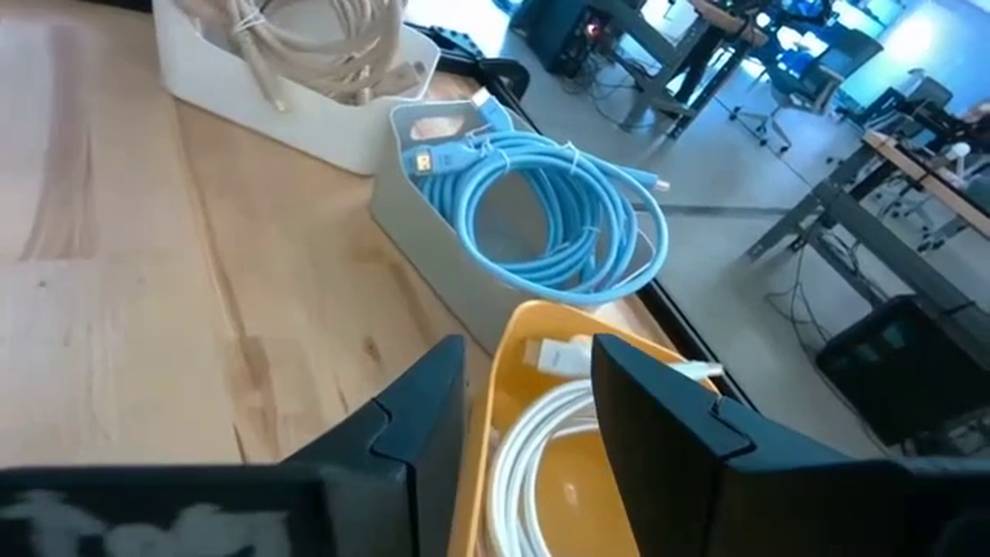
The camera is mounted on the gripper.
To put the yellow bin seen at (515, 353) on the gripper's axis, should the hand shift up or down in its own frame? down
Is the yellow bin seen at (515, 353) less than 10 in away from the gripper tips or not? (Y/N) Y
